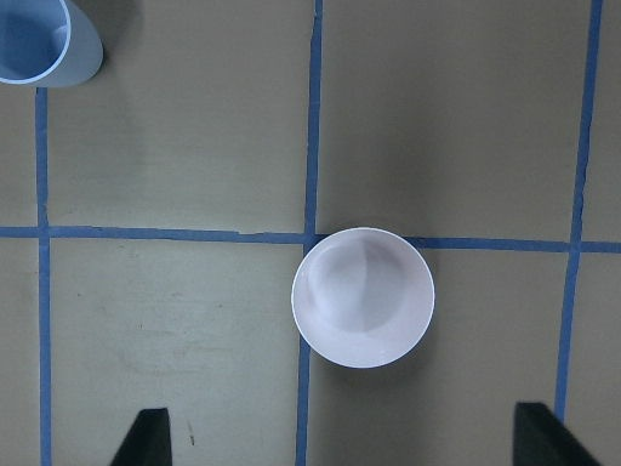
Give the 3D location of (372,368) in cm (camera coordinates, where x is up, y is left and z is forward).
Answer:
(-12.5, -5.8, 52.8)

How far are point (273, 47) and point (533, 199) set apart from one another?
0.27m

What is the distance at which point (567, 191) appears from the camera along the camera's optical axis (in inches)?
20.10

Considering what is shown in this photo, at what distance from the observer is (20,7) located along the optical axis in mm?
430

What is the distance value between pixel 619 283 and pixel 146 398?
0.45 metres

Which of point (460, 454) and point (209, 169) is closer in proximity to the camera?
point (209, 169)

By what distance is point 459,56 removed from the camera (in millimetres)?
492

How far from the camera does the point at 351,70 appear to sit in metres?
0.49

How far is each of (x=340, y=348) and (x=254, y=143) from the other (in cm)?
19.7

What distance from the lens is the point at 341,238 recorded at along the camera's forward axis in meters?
0.48

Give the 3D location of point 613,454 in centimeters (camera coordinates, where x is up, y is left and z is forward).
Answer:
(-20.9, -28.5, 54.4)

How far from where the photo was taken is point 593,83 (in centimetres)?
49.8

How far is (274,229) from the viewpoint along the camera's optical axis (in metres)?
0.51

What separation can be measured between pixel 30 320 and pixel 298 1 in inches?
14.85

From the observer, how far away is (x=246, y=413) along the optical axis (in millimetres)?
531

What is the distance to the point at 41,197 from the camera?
0.50 m

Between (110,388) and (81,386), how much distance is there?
1.08 inches

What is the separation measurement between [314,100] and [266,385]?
0.27m

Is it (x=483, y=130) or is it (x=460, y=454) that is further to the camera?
(x=460, y=454)

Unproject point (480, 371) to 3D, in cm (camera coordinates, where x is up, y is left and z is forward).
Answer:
(-12.9, -15.8, 53.1)

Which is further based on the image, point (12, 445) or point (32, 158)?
point (12, 445)
